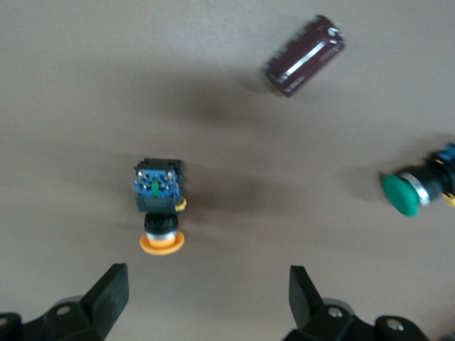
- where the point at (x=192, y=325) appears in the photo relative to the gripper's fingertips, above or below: below
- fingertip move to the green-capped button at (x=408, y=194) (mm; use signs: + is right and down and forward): (+155, -35, +58)
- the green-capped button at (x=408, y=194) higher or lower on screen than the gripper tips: higher
